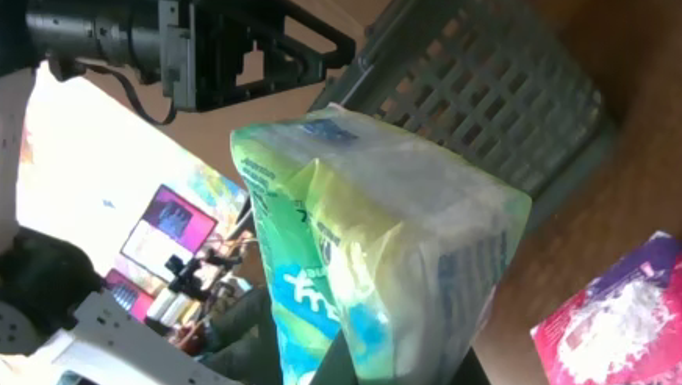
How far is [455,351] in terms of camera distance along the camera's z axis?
2.82 inches

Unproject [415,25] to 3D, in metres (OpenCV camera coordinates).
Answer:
(0.071, -0.158, 0.469)

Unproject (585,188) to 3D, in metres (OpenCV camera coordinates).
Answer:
(0.275, -0.004, 0.543)

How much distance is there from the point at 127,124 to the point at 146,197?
0.39 m

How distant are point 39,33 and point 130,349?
0.29m

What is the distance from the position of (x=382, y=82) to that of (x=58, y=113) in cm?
265.7

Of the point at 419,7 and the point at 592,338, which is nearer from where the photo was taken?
the point at 592,338

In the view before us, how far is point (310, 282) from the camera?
0.09m

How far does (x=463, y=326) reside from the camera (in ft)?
0.23

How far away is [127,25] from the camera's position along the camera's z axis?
34.4 centimetres

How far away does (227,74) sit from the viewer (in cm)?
32.0

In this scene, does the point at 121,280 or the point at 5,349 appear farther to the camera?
the point at 121,280

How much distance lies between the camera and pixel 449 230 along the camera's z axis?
0.07 metres

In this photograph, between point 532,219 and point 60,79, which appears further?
point 532,219

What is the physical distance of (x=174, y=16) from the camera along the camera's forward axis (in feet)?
1.01

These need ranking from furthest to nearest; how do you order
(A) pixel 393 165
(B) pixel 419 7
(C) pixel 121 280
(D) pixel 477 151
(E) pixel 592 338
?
(C) pixel 121 280, (D) pixel 477 151, (B) pixel 419 7, (E) pixel 592 338, (A) pixel 393 165

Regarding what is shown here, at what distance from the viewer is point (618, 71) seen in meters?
0.63

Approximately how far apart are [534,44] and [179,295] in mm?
2079

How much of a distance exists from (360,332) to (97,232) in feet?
10.01

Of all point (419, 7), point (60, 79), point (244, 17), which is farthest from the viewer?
point (419, 7)

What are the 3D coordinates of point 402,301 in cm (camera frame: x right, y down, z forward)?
(0.8, 1.4, 6.4)

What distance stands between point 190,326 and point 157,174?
94.2cm

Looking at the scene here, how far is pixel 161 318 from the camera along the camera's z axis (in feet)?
7.59
